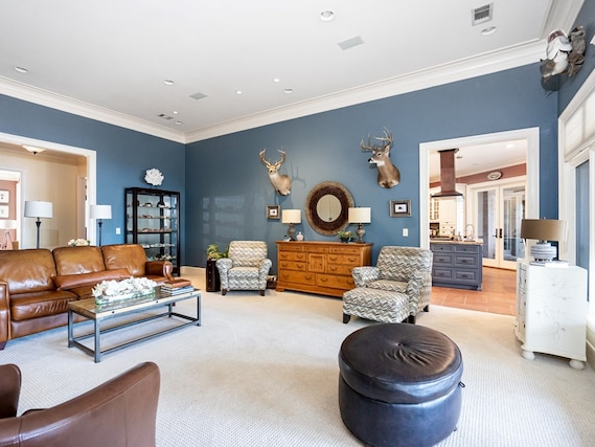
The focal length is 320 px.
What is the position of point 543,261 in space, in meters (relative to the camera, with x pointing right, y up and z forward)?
(2.28, -0.35, 3.12)

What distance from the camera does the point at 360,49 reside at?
4.12 meters

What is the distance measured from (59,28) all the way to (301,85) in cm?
319

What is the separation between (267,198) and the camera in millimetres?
6486

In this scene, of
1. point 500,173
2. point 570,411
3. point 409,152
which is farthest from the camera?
point 500,173

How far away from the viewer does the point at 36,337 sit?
11.0ft

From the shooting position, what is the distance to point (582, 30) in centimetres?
295

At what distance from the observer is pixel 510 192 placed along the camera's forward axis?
8964mm

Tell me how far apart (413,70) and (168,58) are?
3394 millimetres

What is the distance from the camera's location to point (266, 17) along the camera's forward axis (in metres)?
3.43

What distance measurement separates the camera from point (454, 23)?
11.9ft

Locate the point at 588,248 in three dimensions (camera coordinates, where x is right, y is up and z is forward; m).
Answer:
(2.82, -0.24, 3.27)

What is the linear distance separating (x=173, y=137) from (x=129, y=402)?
741 centimetres

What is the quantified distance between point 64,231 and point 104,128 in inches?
130

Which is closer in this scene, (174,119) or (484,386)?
(484,386)

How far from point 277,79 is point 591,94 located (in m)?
3.64

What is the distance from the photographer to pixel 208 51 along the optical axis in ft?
13.4

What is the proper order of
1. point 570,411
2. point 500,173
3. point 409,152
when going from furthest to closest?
point 500,173 > point 409,152 > point 570,411

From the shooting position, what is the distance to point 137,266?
4.84m

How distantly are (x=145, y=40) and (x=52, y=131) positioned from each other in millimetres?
2954

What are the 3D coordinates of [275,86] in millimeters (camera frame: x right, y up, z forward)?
(-360, 2190, 5161)

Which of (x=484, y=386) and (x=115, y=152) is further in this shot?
(x=115, y=152)

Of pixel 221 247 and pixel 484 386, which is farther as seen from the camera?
pixel 221 247
